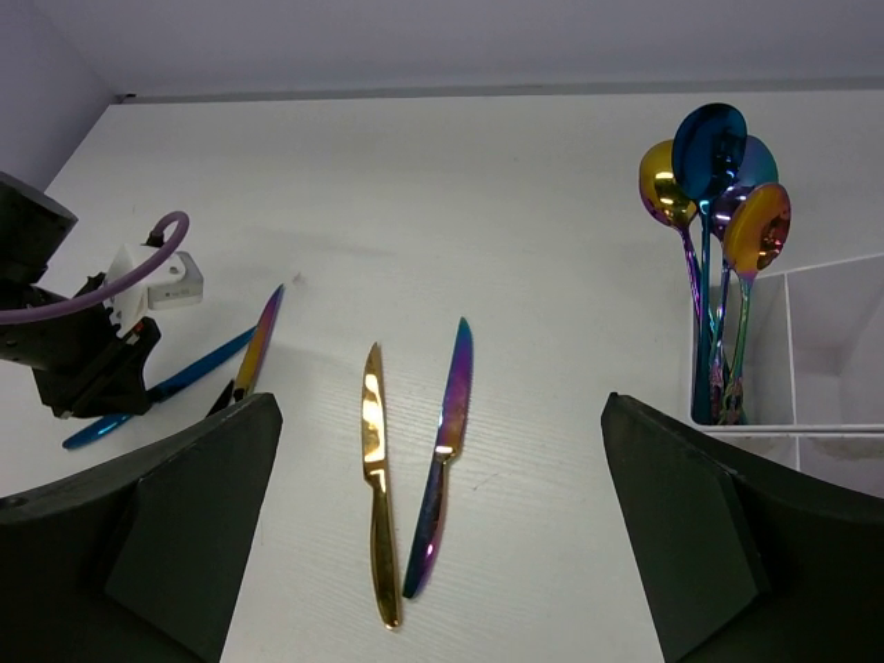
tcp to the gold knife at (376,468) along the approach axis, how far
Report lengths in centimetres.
10.8 centimetres.
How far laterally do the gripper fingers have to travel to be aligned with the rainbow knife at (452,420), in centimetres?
Right 1.0 centimetres.
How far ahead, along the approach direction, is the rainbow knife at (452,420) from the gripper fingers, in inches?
5.4 inches.
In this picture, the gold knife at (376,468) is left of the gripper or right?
Left.
